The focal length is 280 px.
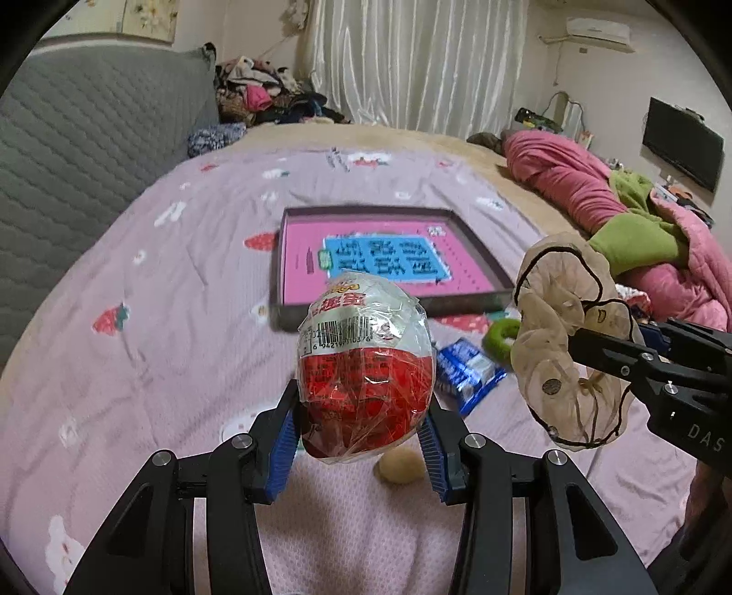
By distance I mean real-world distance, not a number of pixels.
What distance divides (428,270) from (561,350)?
0.297 m

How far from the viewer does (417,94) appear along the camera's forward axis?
6.554 feet

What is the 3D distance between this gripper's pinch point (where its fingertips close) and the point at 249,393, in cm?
14.7

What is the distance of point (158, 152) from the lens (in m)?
0.664

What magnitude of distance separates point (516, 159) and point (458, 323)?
2.868ft

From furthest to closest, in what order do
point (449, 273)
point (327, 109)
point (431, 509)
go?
point (327, 109), point (449, 273), point (431, 509)

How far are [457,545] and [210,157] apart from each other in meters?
1.052

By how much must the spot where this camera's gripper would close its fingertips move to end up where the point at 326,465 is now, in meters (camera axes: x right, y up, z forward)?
(-0.026, -0.082, 0.063)

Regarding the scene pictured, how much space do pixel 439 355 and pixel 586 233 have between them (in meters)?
0.771

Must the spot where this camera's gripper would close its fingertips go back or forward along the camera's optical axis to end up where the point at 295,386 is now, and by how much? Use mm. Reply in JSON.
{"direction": "back", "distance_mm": 24}

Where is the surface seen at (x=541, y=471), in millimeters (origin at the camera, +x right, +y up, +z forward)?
(52, -46, 61)

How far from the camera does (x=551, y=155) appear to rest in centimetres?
69.9

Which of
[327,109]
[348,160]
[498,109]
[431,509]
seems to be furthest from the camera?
[498,109]

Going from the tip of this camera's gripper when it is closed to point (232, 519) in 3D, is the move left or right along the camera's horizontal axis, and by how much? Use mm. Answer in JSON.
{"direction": "left", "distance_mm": 28}

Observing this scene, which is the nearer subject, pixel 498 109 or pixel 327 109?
pixel 327 109

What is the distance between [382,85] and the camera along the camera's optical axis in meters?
1.868

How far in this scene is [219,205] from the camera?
0.477 m

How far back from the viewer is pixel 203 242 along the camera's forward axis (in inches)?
15.43

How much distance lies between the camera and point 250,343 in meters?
0.274

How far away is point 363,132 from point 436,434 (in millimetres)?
1435

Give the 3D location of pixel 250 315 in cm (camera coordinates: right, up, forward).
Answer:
(-12.6, -0.2, 30.2)

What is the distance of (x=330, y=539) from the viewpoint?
0.497 feet

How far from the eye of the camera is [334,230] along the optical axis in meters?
0.445

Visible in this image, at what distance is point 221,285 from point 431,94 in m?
2.783

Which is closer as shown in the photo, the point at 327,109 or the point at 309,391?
the point at 309,391

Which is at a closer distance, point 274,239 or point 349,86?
point 274,239

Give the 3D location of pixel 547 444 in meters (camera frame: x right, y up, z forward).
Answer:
(0.176, -0.124, 0.205)
